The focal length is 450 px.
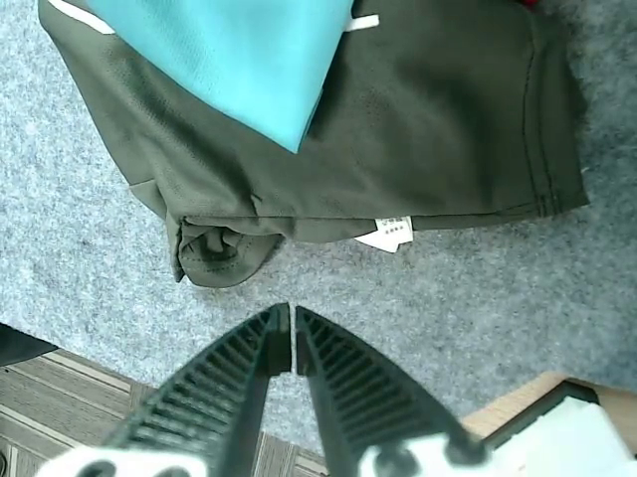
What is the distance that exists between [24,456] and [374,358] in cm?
168.0

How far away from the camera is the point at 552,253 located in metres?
0.205

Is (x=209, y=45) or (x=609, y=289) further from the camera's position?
(x=609, y=289)

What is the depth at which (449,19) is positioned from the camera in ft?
0.460

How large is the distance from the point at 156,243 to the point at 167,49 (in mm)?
137

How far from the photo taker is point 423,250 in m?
0.223

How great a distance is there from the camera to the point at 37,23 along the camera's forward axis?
0.271 meters

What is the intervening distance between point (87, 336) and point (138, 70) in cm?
18.4

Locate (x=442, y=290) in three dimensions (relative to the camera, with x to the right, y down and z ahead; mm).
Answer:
(62, 25, 223)

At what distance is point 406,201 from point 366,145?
33 mm

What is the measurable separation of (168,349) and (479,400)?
0.180 meters

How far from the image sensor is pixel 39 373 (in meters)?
1.277

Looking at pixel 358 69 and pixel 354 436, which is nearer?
pixel 354 436

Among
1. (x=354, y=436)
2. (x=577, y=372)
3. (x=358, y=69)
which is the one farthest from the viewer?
(x=577, y=372)

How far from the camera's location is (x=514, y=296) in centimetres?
21.2

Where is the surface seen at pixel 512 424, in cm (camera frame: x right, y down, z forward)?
(9.8, 9.3, 22.6)

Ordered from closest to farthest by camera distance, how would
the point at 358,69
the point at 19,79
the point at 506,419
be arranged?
the point at 358,69, the point at 506,419, the point at 19,79

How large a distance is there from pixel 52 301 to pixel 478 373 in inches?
10.51

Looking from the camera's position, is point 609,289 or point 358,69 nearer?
point 358,69

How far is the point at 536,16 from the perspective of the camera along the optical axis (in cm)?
15.4

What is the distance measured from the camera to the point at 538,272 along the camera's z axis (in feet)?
0.681

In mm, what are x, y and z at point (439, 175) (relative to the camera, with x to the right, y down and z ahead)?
(49, -26, 181)

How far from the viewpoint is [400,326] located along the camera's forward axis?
0.232m
